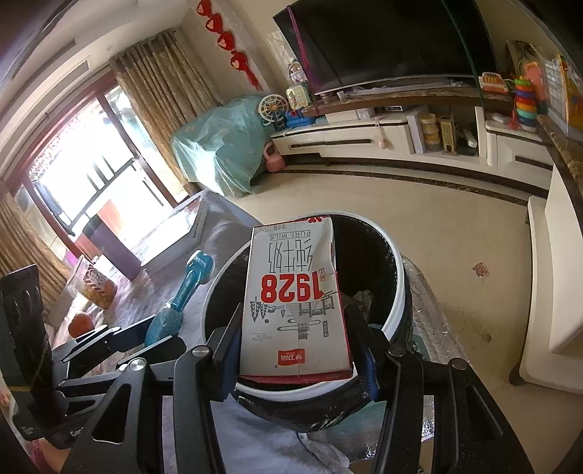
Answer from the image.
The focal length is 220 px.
Estimate how far pixel column 417, row 108 lies from pixel column 383, row 174 in the physical scene. Use centimeters.
Answer:
41.4 cm.
Estimate how far pixel column 207, row 224 lies from pixel column 415, row 152 in the physical scene. Use centimeters.
Answer:
99.9 cm.
Estimate how far pixel column 431, row 332 lies from pixel column 287, row 119 in the physical scene. Use centimeters.
Answer:
158.8 cm.
